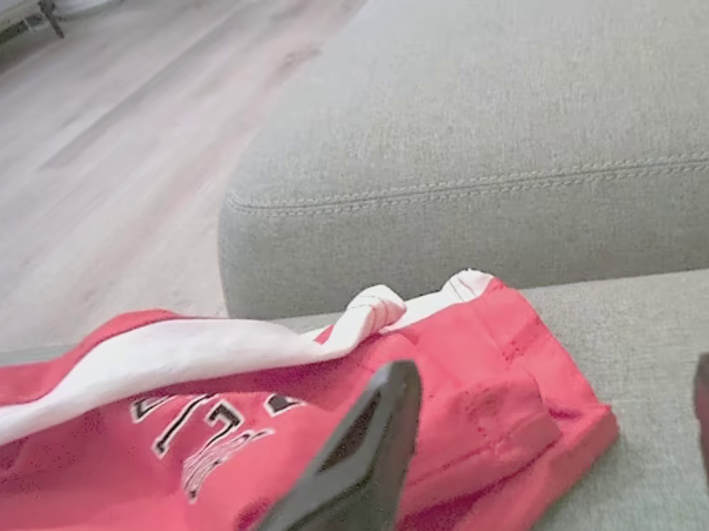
So how far away from us is the spot at pixel x=384, y=147 in this picture? Roughly is fine. Write numbers in words.
Answer:
Four hundred seventy-two millimetres.
distance camera the spot at pixel x=123, y=99
Roughly is fine. Write numbers in words.
Answer:
Two thousand forty-six millimetres.
Between the spot at pixel x=127, y=127 and the spot at pixel x=57, y=248, which is at greater depth?
Answer:
The spot at pixel x=127, y=127.
I want to know how far the spot at pixel x=606, y=196 is from the camera. Roughly is fine. Write numbers in words.
Answer:
Three hundred ninety-five millimetres.
Figure out whether the spot at pixel x=373, y=37 or the spot at pixel x=547, y=123 is nearer the camera.
Answer:
The spot at pixel x=547, y=123.
Q: distance between the spot at pixel x=384, y=147 and the spot at pixel x=57, y=248? Roughly is fine. Write numbers in words.
Answer:
One thousand fifty-eight millimetres.
